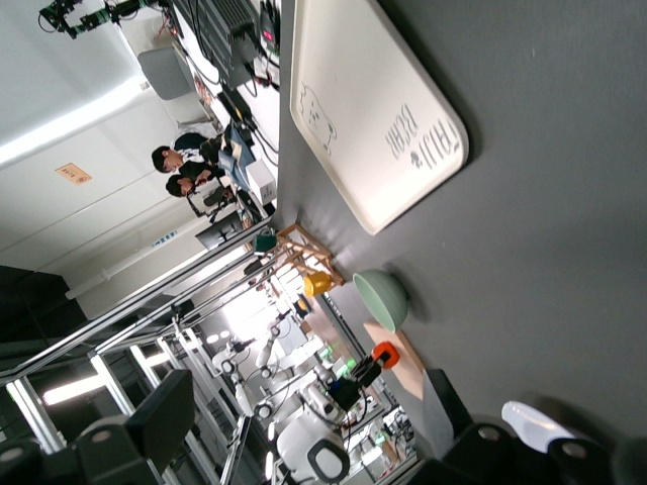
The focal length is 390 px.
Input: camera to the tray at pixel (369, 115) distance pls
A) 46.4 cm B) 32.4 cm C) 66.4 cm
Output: A
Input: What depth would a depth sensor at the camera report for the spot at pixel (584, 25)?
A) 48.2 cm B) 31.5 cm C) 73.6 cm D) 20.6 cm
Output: D
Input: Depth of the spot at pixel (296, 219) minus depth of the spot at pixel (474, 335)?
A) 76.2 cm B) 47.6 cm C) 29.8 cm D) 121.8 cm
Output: A
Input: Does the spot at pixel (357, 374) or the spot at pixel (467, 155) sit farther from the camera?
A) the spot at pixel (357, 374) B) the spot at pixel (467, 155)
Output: A
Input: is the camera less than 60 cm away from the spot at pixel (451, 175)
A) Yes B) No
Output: A
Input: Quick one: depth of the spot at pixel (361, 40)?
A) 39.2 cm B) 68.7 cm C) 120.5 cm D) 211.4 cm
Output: A
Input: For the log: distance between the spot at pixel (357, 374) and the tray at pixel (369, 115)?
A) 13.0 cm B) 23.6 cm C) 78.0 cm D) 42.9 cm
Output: C
